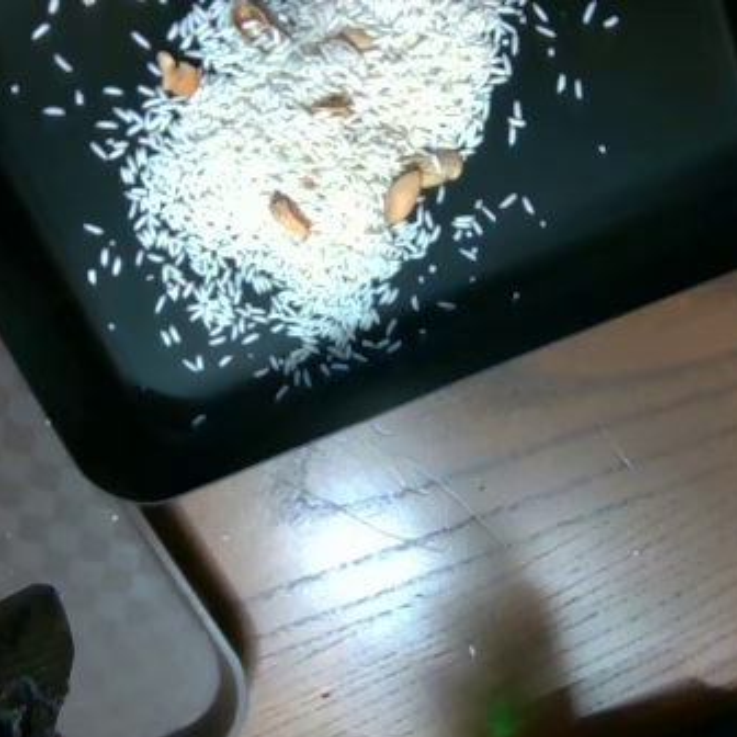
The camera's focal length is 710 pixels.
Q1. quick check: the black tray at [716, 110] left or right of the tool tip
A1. right

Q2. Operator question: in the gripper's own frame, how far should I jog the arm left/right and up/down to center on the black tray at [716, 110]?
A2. right by 10.6 cm / up by 5.8 cm

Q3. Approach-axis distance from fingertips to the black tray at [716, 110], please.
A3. about 19.6 cm

